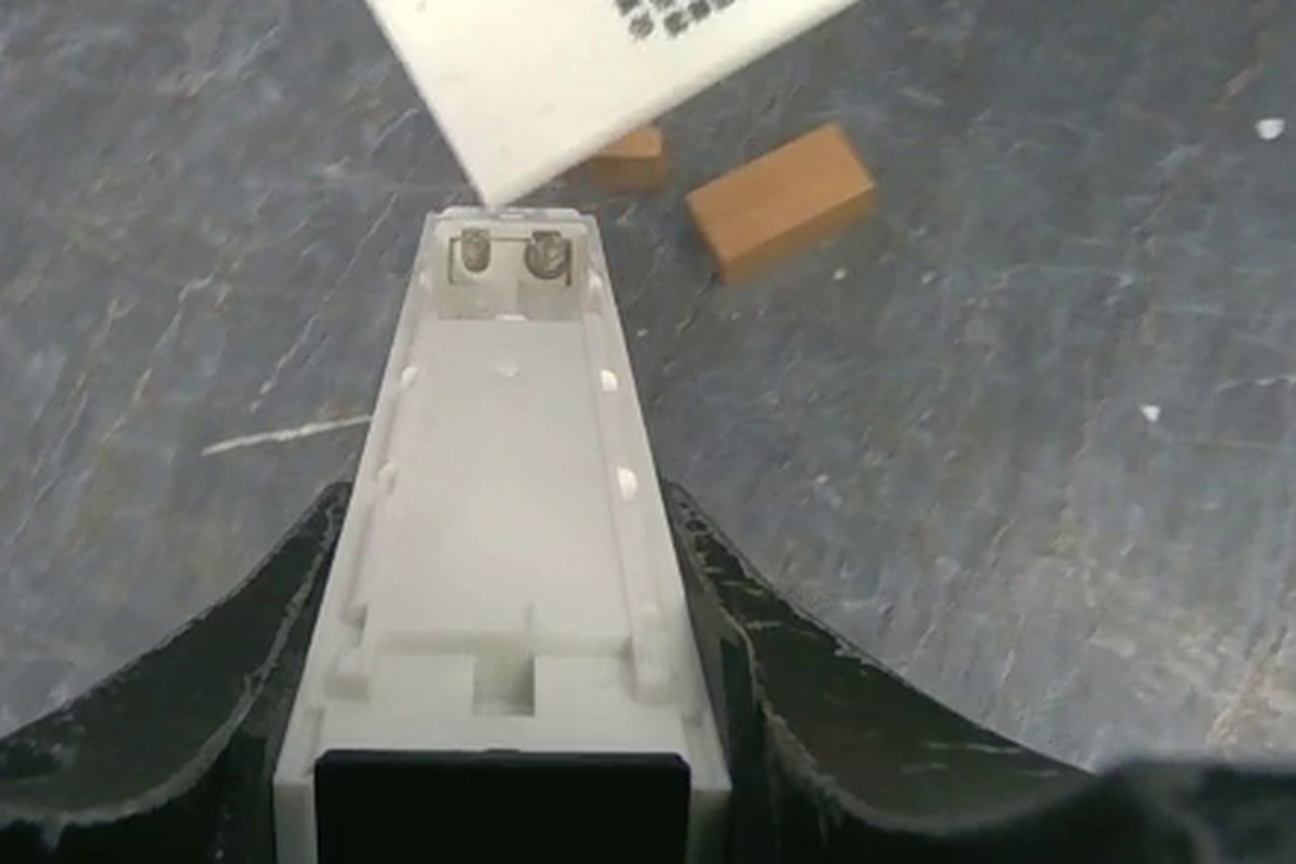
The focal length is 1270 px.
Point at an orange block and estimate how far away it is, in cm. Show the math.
Position in the image: (789, 198)
Edge pixels: (707, 241), (862, 165)
Apparent size = sqrt((862 - 707)^2 + (241 - 165)^2) = 173 px
True size ≈ 5.1 cm
Distance from the camera = focal length * true size / apparent size = 1270 * 5.1 / 173 = 37.4 cm
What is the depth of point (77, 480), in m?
0.413
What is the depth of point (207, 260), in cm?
42.8
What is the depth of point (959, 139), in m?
0.397
